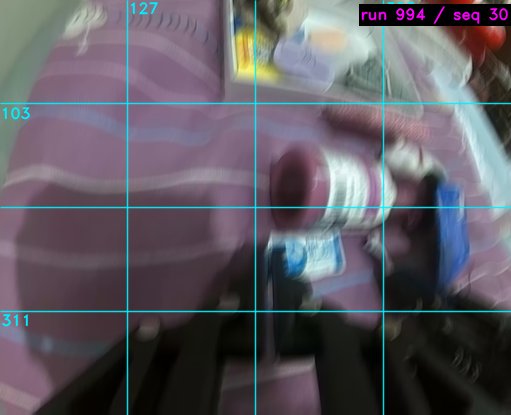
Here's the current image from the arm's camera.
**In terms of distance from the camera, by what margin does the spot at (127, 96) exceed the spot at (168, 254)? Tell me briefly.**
Around 2.1 centimetres, I think.

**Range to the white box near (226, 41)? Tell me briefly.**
20.8 centimetres from the camera.

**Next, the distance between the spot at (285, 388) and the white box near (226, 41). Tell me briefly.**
Looks like 28.2 centimetres.

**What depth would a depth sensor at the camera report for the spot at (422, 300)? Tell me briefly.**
The camera is 13.7 centimetres from the spot at (422, 300).

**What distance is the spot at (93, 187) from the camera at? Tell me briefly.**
Maybe 11.7 centimetres.

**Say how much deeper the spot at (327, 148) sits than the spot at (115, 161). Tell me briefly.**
7.6 centimetres more distance.

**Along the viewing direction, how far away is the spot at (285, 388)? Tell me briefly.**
It's about 12.0 centimetres away.

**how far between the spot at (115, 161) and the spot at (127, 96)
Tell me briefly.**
5.2 centimetres or so.

